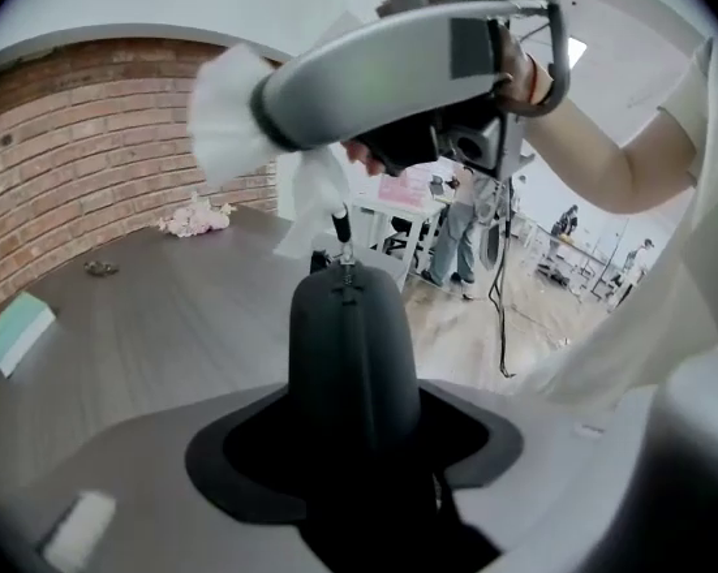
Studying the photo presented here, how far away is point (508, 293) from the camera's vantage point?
216.5 cm

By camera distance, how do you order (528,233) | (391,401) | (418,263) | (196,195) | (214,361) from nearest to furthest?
1. (391,401)
2. (214,361)
3. (196,195)
4. (418,263)
5. (528,233)

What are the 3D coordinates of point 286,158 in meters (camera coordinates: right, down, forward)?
(-0.346, -0.612, 0.806)

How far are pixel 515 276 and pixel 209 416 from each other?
11.904ft

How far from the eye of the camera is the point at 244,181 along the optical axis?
29.82 inches

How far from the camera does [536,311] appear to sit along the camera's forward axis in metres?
1.934

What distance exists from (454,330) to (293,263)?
1.504 metres

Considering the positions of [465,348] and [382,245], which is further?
[382,245]

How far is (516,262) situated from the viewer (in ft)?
10.282

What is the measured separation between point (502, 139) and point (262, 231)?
58.8 cm

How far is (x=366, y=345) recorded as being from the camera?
90 millimetres

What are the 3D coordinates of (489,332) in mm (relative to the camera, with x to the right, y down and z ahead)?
(1162, 413, 1544)

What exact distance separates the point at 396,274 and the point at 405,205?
3.251 feet

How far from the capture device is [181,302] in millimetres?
259

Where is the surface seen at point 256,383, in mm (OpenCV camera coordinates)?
(-114, 108, 191)

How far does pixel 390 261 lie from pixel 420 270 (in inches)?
67.10

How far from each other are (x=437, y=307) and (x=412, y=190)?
1.042m

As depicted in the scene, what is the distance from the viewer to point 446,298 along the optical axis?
1859 mm

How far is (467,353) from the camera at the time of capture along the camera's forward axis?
1324 millimetres

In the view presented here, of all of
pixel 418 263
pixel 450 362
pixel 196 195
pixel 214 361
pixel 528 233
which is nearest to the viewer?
pixel 214 361

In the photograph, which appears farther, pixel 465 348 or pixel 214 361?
pixel 465 348

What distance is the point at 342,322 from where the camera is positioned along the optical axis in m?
0.093

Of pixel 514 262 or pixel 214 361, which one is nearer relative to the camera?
pixel 214 361
